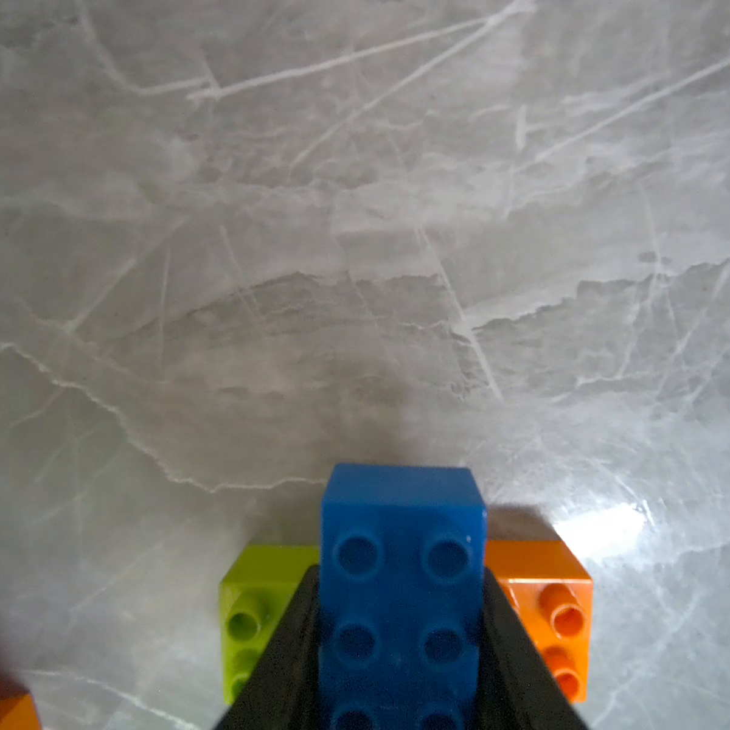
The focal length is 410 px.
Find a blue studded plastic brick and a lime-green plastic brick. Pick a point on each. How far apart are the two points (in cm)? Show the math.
Blue studded plastic brick: at (404, 518), depth: about 7.7 cm
Lime-green plastic brick: at (258, 586), depth: about 10.6 cm
Gap in the image plane: about 4.6 cm
Depth gap = 10.6 - 7.7 = 2.9 cm
Straight-line distance = sqrt(gap in the image plane^2 + depth gap^2) = sqrt(4.6^2 + 2.9^2) = 5.4 cm
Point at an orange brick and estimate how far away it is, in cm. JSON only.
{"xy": [546, 584], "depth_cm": 10.4}
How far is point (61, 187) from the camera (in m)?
0.12
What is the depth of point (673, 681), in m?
0.13
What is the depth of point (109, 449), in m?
0.12
